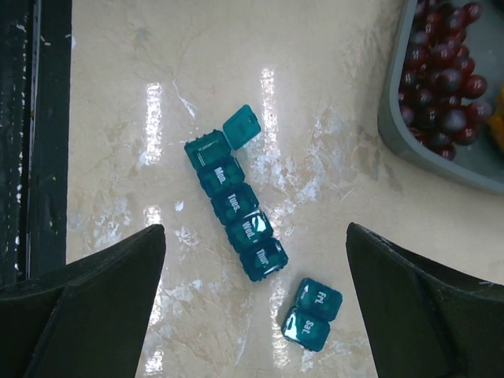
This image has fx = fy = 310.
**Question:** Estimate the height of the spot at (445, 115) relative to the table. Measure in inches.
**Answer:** about 2.5 in

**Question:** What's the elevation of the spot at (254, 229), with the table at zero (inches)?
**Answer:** about 0.9 in

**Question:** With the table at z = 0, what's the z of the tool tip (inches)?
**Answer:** about 6.3 in

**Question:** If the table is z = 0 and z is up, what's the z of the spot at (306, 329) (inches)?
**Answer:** about 0.9 in

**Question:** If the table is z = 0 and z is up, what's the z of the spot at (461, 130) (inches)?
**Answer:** about 2.6 in

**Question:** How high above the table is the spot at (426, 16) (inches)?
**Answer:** about 1.1 in

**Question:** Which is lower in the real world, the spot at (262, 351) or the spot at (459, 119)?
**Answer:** the spot at (262, 351)

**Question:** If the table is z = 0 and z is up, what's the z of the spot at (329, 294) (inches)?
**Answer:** about 0.9 in

